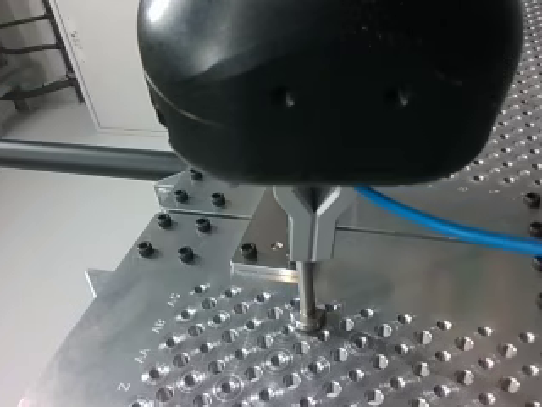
1. How far into the scene is the point at (36,107), counting from the camera? Use mm.
I'd estimate 2127mm.
2. Which has the larger distance to the camera, the point at (5,263) or the point at (263,297)?
It would be the point at (5,263).
3. Compare the point at (87,183) with the point at (94,370): which one is closer to the camera?
I'd say the point at (94,370).
4. How far away from the viewer does the point at (412,241) sit? Use mm.
Approximately 323mm.
5. What depth does the camera see the point at (199,302) at? Use mm.
Roughly 300mm from the viewpoint.
6. How far does the point at (199,302) sit from the point at (36,107)? Use mm.
2094mm
